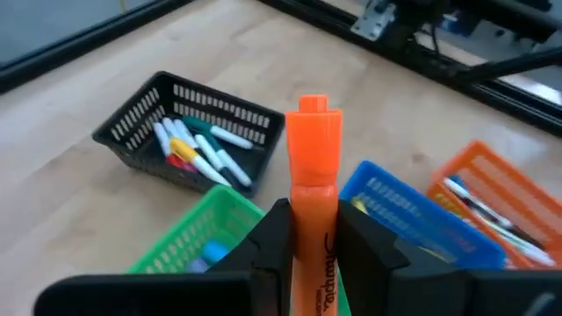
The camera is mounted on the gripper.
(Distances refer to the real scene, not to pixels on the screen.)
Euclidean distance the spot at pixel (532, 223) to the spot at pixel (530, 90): 0.375 m.
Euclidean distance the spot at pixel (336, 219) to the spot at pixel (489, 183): 0.351 m.
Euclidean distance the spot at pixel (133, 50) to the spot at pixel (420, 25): 0.474 m.
